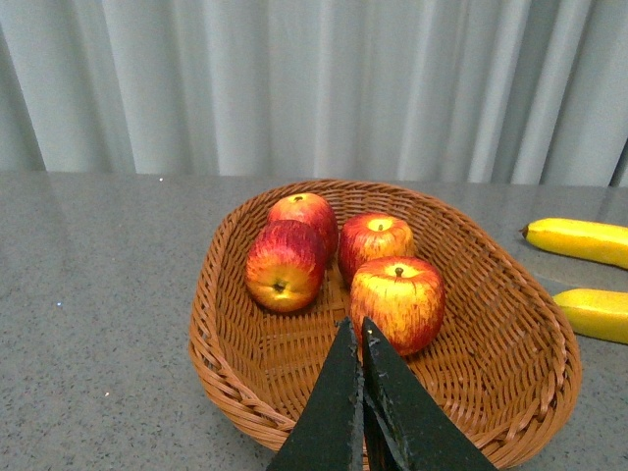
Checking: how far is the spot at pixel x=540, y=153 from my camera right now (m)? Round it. 0.63 meters.
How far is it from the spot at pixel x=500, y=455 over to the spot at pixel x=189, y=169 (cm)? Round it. 65 centimeters.
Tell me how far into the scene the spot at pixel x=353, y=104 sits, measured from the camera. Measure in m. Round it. 0.62 meters.
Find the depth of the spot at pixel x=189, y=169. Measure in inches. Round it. 27 inches.
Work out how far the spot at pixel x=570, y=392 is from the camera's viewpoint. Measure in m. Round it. 0.19 meters.
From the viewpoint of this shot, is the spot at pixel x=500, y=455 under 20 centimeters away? Yep.
